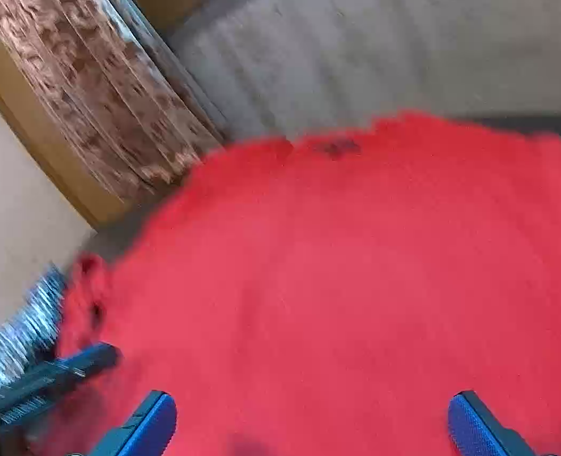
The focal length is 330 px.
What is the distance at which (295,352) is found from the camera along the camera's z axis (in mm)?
163

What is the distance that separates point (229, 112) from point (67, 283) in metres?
0.48

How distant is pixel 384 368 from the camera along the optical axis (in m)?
0.13

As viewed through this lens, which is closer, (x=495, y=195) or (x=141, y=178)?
(x=495, y=195)

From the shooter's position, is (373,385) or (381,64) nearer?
(373,385)

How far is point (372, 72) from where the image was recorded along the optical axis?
499mm

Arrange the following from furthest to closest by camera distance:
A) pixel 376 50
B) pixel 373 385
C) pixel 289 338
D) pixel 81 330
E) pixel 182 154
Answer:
pixel 182 154
pixel 376 50
pixel 81 330
pixel 289 338
pixel 373 385

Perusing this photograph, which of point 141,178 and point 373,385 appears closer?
point 373,385

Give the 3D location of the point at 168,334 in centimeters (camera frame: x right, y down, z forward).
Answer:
(-8.9, 7.9, 23.5)

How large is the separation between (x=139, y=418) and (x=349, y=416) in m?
0.09

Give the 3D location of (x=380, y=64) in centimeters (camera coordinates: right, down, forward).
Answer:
(15.6, -28.2, 48.2)

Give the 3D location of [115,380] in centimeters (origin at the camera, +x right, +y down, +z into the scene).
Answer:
(-14.7, 12.2, 23.4)

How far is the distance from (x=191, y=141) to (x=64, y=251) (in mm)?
1334

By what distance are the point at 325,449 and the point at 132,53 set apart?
0.62 m

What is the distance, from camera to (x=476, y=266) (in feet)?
0.48

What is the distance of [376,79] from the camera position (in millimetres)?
504

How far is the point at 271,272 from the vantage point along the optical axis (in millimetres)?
221

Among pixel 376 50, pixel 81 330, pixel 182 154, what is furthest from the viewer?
pixel 182 154

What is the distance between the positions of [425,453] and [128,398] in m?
0.22

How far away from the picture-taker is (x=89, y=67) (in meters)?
0.53

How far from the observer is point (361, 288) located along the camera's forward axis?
6.89 inches

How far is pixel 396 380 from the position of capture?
4.86 inches

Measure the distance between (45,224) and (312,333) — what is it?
174.3 centimetres
